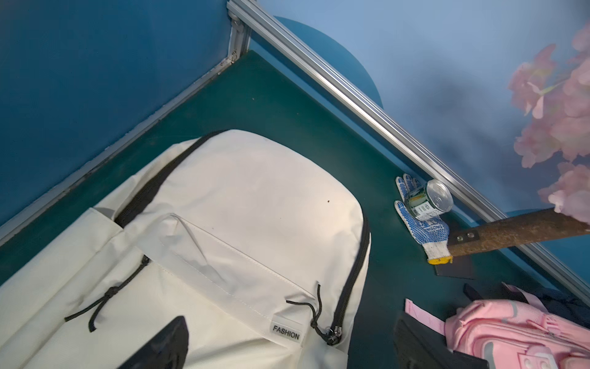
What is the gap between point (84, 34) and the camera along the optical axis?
0.768 ft

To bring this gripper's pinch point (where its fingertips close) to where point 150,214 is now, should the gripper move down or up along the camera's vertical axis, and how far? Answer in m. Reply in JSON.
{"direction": "up", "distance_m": 0.027}

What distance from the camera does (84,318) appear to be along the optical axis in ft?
0.69

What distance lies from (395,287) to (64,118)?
55.2cm

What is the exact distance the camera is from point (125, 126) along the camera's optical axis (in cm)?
32.5

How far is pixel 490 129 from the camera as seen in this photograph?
0.42 m

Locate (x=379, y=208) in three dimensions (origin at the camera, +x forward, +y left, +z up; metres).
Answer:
(0.446, -0.188, -0.029)

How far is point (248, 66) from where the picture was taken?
1.468 ft

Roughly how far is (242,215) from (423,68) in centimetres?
42.7

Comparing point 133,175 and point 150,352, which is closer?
point 150,352

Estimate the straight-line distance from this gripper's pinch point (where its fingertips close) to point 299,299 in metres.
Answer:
0.21

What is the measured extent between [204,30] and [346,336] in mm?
533

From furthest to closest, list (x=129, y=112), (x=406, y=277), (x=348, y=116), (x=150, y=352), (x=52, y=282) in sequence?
(x=348, y=116) → (x=406, y=277) → (x=129, y=112) → (x=52, y=282) → (x=150, y=352)

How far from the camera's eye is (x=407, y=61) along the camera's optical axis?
401 millimetres

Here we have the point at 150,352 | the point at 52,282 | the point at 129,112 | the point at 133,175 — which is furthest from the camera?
the point at 129,112

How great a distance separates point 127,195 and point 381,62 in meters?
0.49

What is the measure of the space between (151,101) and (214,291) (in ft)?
1.01

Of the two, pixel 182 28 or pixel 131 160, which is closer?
pixel 131 160

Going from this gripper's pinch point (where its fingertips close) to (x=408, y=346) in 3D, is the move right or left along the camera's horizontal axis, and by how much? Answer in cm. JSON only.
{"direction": "right", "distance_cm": 4.5}

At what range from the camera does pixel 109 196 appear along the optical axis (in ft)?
0.82

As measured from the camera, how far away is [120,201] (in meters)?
0.25

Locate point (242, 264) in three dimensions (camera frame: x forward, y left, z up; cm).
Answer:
(28.1, 6.7, -8.9)

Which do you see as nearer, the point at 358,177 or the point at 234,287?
the point at 234,287

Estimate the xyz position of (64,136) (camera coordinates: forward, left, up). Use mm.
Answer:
(259, 287, 69)

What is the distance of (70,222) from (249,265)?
0.22 m

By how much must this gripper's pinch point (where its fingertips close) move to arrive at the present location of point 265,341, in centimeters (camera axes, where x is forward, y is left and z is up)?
(15.7, 3.3, -11.7)

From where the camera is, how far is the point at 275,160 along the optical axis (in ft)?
1.16
